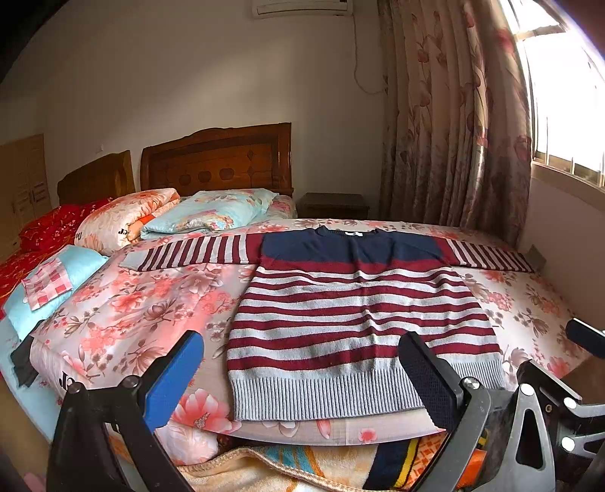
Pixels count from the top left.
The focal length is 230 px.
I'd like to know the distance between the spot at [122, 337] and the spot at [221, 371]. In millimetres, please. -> 187
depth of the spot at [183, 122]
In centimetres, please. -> 154.8
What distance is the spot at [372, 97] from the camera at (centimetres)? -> 148.1
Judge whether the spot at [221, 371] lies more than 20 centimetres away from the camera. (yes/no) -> Yes.
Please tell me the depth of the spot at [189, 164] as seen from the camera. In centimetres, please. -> 168.8
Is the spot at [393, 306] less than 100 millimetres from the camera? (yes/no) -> No.
